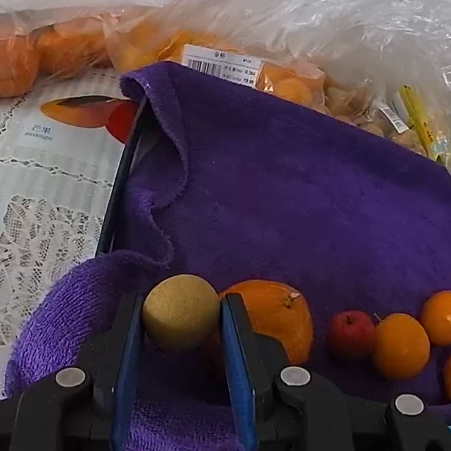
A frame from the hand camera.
- farther of the small red fruit seen at (350,338) and the small greenish-brown fruit seen at (181,307): the small red fruit
- est. distance the small greenish-brown fruit seen at (181,307) to the small red fruit seen at (350,338): 3.7 in
- the small greenish-brown fruit seen at (181,307) width across: 0.9 in
- the purple towel seen at (254,187) depth estimate: 9.0 in
